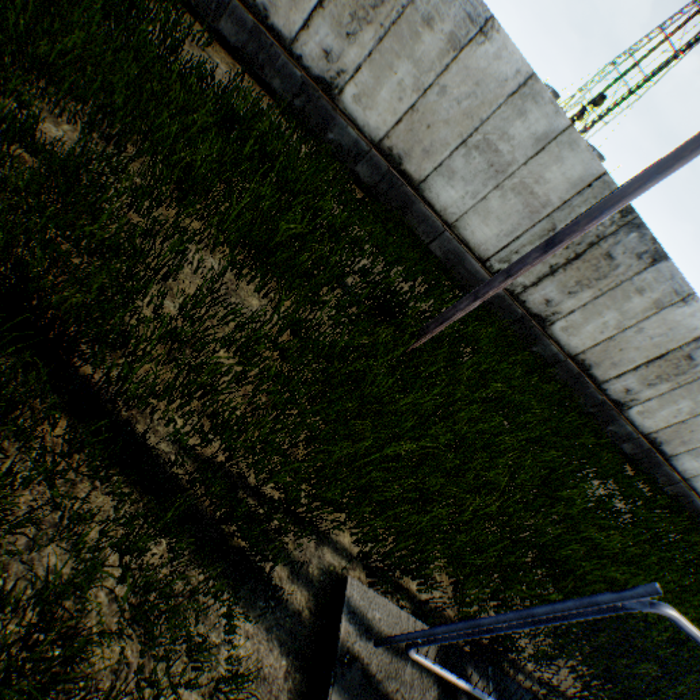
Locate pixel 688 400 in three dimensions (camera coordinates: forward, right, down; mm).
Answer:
(11809, 8966, 1341)

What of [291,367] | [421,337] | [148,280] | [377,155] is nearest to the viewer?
[148,280]

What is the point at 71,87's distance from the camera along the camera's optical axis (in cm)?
475

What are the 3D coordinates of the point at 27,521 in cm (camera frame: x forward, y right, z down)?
(236, -181, 97)

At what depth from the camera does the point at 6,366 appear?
273 cm

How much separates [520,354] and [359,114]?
6645 millimetres

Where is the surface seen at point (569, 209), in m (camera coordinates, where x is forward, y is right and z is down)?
(9.41, 4.64, -2.99)

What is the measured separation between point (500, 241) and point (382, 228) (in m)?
2.92

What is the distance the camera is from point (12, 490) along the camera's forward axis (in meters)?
2.56

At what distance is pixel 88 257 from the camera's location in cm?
356

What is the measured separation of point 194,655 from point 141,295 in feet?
9.57

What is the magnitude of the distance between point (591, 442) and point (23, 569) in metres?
11.4

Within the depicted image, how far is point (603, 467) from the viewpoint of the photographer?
10.6 meters

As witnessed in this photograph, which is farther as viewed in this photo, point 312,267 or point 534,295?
point 534,295

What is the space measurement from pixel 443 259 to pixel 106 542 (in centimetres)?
930

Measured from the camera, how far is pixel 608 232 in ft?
31.4

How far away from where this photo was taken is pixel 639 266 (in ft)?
32.5

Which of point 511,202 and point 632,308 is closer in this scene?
point 511,202

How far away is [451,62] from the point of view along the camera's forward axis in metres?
8.19

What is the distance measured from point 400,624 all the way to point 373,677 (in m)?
0.56

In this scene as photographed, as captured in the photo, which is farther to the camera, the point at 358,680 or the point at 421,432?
the point at 421,432

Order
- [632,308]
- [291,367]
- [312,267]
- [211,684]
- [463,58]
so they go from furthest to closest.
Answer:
[632,308] → [463,58] → [312,267] → [291,367] → [211,684]

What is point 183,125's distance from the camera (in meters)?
5.68
